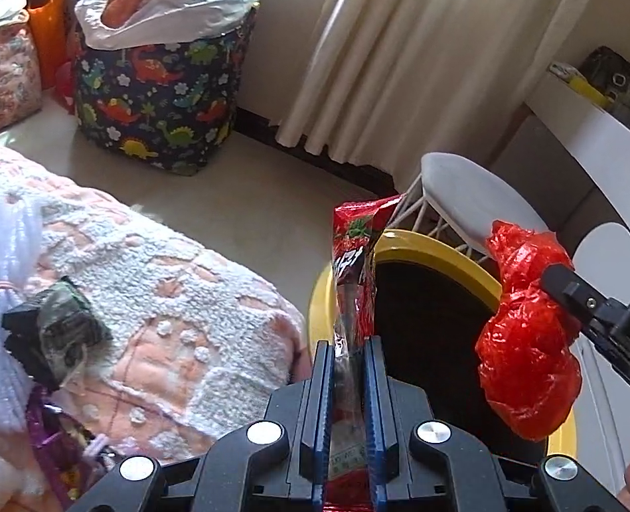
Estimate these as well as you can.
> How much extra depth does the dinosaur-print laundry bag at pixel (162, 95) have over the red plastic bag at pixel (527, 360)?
0.769 meters behind.
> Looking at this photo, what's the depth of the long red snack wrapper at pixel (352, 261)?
The long red snack wrapper at pixel (352, 261) sits about 0.125 meters away.
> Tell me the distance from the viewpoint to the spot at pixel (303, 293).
Estimated at 1.063 meters.
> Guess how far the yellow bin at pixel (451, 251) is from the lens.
Roughly 0.394 meters from the viewpoint.
